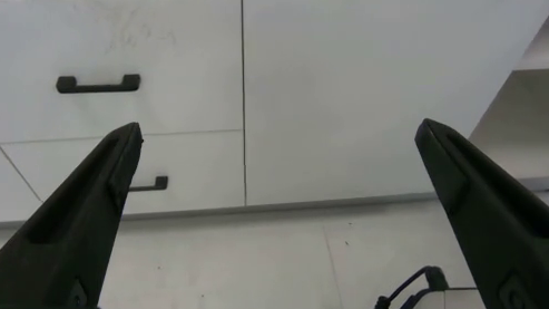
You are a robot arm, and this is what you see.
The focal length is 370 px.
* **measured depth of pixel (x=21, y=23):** 0.396 meters
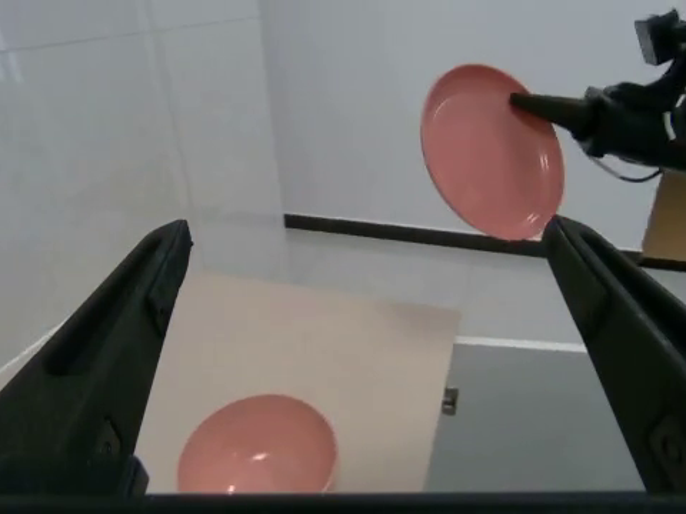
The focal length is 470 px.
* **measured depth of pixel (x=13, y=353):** 0.625 meters
